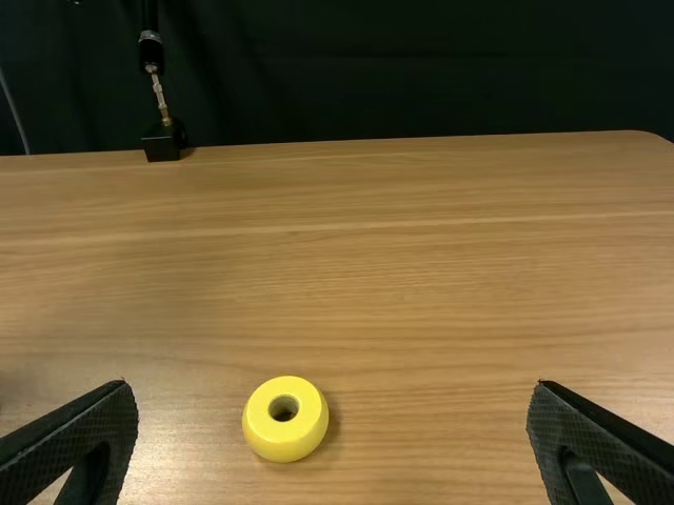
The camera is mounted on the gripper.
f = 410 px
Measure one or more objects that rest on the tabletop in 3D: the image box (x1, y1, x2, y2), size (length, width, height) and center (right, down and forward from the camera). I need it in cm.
yellow ring: [242, 376, 329, 462], [4.5, 4.5, 2.2], [-2.9, 9.9, 23.3] cm

